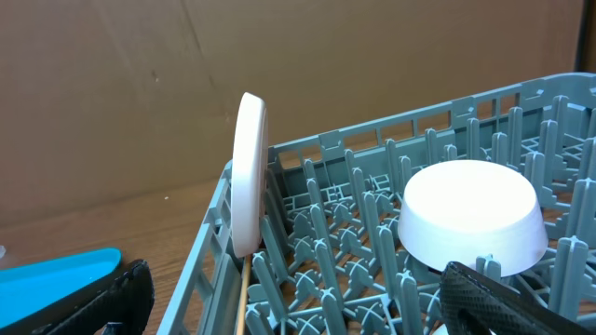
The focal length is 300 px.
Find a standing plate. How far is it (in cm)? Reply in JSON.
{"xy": [249, 172], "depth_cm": 26.2}
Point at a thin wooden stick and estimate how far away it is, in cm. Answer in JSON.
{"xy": [244, 298], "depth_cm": 30.3}
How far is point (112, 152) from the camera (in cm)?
63.0
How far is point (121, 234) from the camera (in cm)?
54.7
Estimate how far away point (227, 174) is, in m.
0.404
